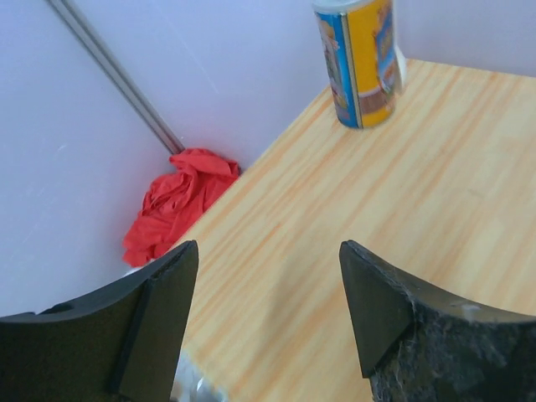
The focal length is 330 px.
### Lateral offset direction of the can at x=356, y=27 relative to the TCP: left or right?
right

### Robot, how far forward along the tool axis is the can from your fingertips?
20.2 cm

